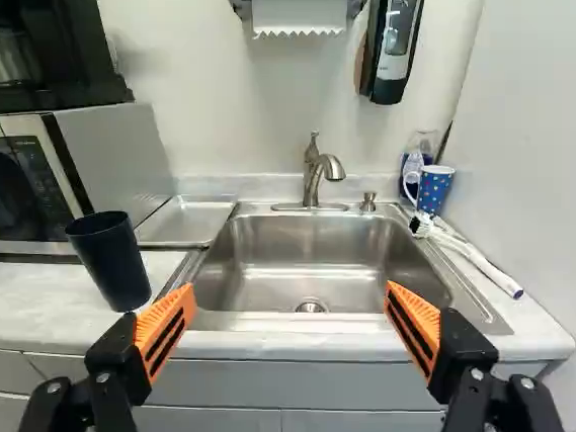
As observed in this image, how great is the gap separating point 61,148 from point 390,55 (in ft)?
2.498

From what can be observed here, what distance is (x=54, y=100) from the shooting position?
462mm

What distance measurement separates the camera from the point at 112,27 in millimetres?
709

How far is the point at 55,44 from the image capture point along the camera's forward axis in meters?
0.508

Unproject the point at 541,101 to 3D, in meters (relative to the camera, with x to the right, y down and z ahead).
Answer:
(0.486, -0.219, 0.464)

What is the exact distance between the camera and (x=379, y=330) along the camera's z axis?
1.271ft

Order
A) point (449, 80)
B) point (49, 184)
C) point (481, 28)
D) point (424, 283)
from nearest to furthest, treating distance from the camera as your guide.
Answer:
point (49, 184) → point (424, 283) → point (481, 28) → point (449, 80)

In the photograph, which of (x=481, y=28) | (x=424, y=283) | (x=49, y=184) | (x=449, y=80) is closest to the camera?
(x=49, y=184)

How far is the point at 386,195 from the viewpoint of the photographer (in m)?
0.881

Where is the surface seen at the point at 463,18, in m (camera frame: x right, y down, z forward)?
(0.476, -0.536, 0.677)

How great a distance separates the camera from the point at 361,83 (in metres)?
0.746

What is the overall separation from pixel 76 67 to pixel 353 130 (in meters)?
0.735

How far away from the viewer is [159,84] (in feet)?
2.526

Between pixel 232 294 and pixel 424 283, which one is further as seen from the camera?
pixel 232 294

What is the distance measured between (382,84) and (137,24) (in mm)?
704

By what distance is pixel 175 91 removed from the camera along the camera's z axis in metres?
0.779

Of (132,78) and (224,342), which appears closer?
(224,342)

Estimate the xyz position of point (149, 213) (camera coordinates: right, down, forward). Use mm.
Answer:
(-410, -4, 712)

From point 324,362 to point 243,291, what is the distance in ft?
1.371

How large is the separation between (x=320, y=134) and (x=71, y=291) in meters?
0.779

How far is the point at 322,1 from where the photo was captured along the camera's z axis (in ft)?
1.736

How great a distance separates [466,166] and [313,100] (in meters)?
0.487

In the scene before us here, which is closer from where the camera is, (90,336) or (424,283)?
(90,336)
